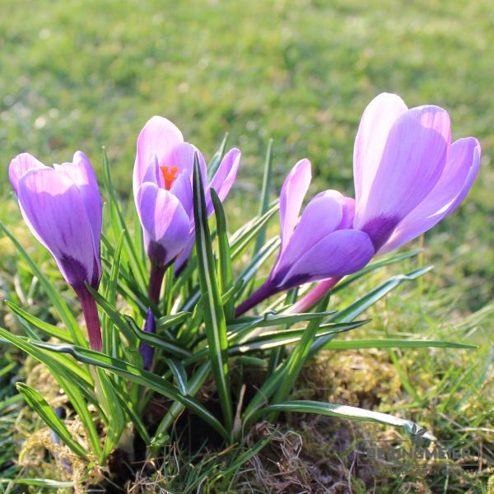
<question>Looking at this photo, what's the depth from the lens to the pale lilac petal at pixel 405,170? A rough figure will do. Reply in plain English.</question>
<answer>Looking through the camera, the pale lilac petal at pixel 405,170 is about 285 mm away.</answer>
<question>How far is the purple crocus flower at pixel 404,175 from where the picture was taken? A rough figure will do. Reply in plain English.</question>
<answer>The purple crocus flower at pixel 404,175 appears at a camera distance of 286 mm.</answer>
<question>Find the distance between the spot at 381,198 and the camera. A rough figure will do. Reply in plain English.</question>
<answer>The camera sees the spot at 381,198 at a depth of 293 mm.</answer>
